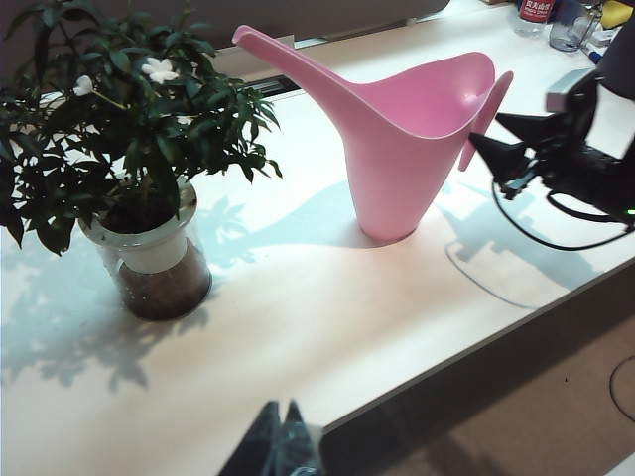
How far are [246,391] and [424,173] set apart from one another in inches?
11.71

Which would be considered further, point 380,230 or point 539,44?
point 539,44

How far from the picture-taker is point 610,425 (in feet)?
3.66

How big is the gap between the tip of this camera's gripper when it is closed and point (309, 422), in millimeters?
383

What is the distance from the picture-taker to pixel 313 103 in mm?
827

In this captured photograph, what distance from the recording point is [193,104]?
0.33 m

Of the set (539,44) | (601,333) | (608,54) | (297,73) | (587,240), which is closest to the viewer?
(297,73)

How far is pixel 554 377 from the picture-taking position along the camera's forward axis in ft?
3.93

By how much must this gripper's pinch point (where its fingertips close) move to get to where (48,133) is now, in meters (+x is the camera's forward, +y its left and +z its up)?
(0.225, 0.187, 0.113)

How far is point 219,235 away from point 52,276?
204 mm

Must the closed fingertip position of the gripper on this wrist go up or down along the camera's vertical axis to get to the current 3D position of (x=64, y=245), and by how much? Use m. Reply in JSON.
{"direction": "up", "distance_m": 0.033}

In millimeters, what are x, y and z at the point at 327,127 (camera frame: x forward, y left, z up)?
(779, -3, 194)

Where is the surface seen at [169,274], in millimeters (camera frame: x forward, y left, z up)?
(483, 168, -38)

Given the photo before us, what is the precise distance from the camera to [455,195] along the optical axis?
0.68 m

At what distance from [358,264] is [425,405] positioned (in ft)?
2.29

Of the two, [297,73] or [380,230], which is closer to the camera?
[297,73]

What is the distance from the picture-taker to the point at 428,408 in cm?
112.5

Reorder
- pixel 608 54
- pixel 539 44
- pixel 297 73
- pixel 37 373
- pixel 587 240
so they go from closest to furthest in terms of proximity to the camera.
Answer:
1. pixel 297 73
2. pixel 37 373
3. pixel 587 240
4. pixel 608 54
5. pixel 539 44

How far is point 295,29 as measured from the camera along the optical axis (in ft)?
2.94

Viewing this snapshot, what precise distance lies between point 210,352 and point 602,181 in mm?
460

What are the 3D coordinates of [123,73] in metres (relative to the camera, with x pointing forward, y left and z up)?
(0.299, 0.134, 0.109)

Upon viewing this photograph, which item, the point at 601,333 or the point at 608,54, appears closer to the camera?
the point at 608,54

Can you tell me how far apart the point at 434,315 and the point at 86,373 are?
1.270 ft

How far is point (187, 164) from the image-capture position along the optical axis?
330 mm

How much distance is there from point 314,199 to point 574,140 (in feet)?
1.11

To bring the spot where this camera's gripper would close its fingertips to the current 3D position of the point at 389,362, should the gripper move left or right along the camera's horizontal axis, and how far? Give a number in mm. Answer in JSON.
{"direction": "right", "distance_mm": 79}

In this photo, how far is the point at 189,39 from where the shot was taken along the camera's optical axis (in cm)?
33.1
